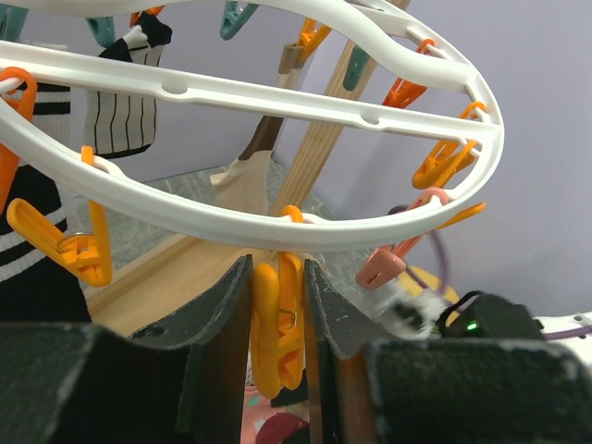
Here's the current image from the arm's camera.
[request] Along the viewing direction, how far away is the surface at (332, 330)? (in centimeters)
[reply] 7.7 centimeters
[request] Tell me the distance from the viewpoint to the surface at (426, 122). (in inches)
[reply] 8.3 inches
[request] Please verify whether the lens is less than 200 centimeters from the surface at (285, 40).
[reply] yes
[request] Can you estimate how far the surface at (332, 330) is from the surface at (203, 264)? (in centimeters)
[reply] 60.5 centimeters
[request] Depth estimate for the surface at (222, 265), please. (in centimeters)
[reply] 67.2 centimeters
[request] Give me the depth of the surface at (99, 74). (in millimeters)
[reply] 158 millimeters
